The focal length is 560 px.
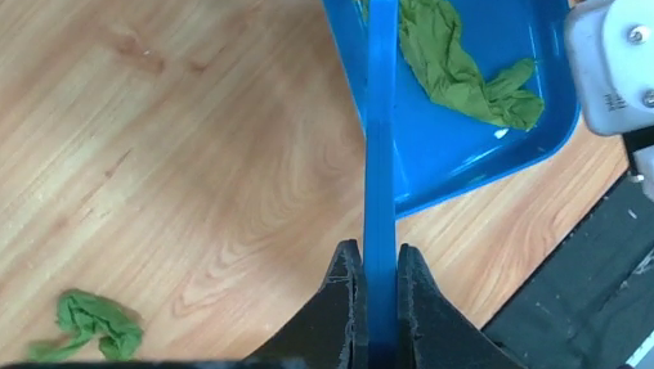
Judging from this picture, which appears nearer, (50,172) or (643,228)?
(50,172)

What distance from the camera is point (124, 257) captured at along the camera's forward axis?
1.095 feet

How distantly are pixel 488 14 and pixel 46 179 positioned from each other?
0.828ft

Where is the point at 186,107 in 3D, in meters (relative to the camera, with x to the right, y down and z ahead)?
(-0.078, -0.043, 0.325)

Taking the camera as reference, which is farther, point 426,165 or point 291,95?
point 291,95

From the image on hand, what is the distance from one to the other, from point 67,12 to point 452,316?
28.6 centimetres

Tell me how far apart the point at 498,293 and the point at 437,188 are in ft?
0.451

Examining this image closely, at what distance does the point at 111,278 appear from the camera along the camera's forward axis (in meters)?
0.334

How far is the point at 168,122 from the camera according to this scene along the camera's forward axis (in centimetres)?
32.4

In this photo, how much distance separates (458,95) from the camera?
274 mm

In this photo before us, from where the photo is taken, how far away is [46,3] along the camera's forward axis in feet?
0.993

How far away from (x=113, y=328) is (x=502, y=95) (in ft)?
0.812

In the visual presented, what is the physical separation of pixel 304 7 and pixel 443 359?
283 mm

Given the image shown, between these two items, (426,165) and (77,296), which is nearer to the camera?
(426,165)

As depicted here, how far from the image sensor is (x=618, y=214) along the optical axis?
0.391m

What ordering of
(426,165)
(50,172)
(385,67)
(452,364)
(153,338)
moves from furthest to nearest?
(153,338), (50,172), (426,165), (385,67), (452,364)

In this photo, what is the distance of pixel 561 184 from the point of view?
1.246 ft

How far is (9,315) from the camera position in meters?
0.328

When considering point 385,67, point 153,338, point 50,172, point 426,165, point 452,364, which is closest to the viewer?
point 452,364

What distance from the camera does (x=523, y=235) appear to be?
381 mm

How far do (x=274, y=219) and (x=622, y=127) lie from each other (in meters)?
0.222

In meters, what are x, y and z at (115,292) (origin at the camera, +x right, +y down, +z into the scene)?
(-0.121, 0.063, 0.336)

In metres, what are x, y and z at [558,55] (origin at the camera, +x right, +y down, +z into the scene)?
(0.122, -0.068, 0.282)
